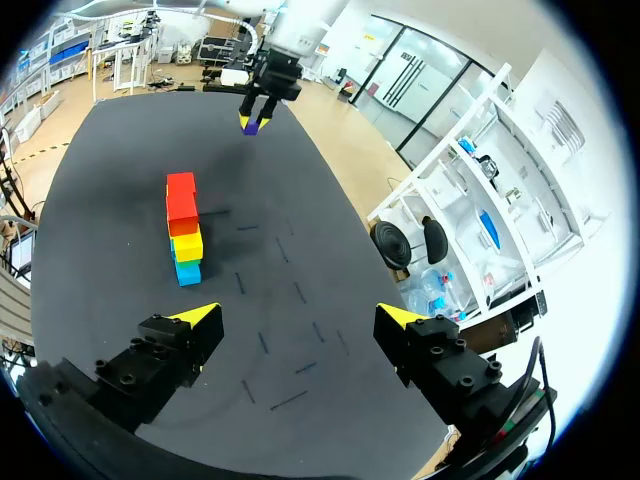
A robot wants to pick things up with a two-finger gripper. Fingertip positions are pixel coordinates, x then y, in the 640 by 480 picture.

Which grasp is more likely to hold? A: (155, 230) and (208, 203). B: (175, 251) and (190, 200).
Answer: A

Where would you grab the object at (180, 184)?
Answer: [[159, 224], [205, 219]]

